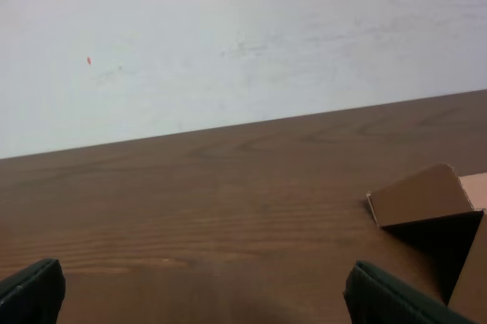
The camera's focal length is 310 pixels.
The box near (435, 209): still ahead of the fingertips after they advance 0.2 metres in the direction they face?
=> nope
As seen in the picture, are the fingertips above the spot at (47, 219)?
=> nope
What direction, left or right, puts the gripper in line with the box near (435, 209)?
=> right
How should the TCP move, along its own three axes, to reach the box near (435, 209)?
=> 0.188 metres to the right, 0.063 metres down and 0.132 metres forward
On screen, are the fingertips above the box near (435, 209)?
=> nope
